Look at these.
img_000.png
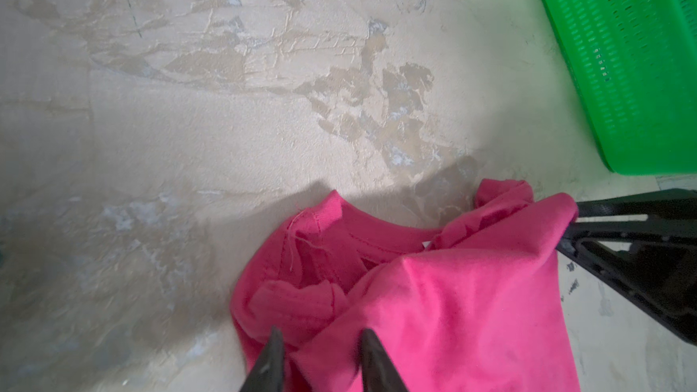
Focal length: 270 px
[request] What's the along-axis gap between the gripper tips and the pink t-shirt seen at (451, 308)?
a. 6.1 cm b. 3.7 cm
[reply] b.
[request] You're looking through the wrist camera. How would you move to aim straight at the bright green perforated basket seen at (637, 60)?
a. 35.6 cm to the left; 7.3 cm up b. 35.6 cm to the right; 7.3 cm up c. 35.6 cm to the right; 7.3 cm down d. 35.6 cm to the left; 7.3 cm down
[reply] b.
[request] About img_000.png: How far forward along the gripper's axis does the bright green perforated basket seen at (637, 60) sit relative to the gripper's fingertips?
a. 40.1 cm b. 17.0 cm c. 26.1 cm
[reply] c.
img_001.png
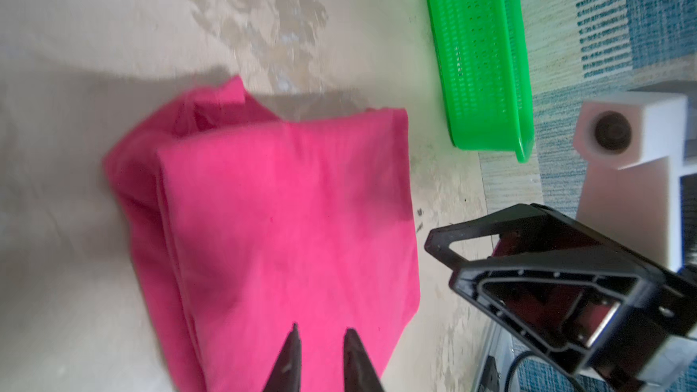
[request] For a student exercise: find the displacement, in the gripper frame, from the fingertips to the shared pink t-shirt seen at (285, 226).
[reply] 1.9 cm to the left; 0.5 cm up; 6.0 cm forward.
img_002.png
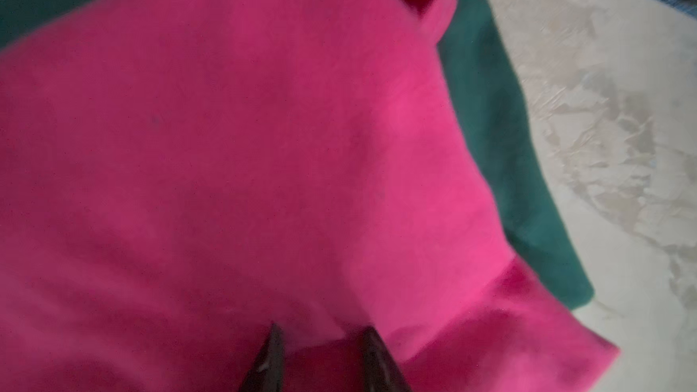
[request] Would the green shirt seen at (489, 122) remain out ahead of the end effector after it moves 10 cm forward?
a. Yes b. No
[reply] b.
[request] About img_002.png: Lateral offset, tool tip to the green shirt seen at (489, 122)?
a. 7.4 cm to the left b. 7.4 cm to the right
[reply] b.
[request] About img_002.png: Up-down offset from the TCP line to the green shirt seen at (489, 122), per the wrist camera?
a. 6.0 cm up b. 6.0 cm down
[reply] a.
